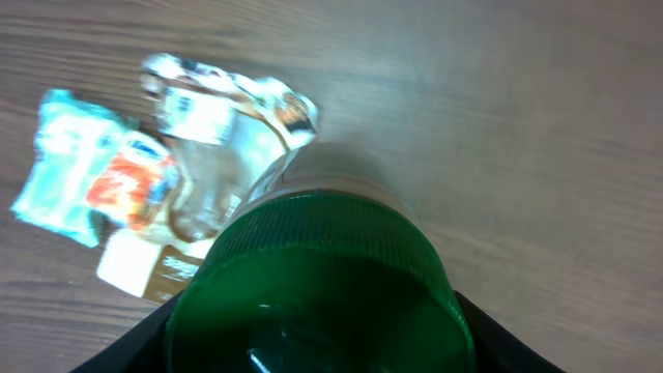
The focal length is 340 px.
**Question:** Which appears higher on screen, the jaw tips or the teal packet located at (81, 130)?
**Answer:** The teal packet located at (81, 130).

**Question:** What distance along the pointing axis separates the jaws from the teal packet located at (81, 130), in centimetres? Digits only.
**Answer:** 21.3

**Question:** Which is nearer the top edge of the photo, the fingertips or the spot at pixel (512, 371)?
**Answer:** The fingertips.

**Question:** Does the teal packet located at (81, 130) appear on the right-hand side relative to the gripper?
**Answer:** Nope.

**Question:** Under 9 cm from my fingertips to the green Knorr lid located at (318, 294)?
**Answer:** Yep.

